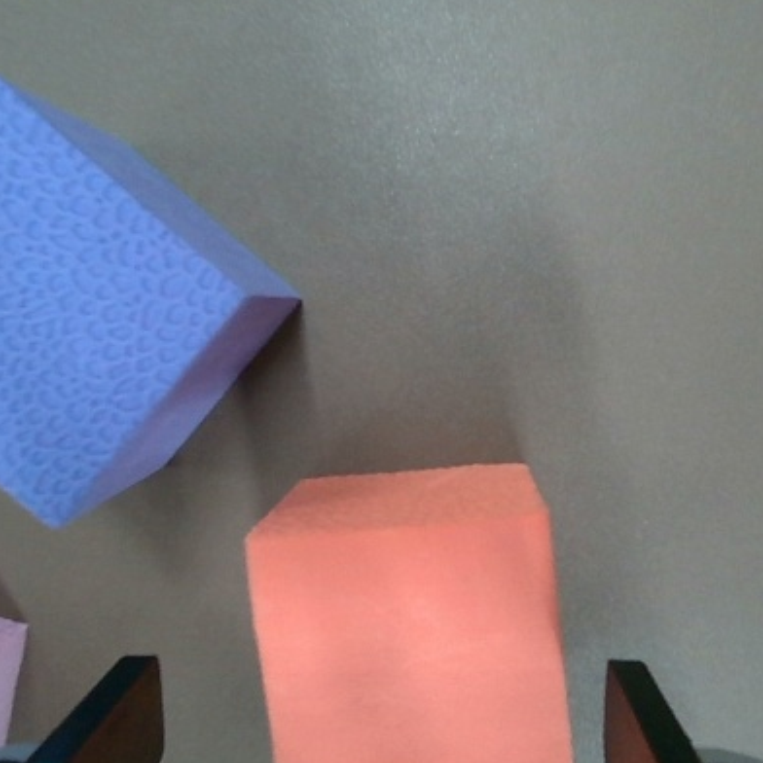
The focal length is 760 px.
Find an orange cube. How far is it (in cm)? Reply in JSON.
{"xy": [407, 649], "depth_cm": 14.6}
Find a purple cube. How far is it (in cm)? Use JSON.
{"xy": [37, 322], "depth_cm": 13.7}
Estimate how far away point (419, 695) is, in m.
0.15
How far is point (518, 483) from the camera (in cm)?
17.5
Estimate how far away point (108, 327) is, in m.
0.14
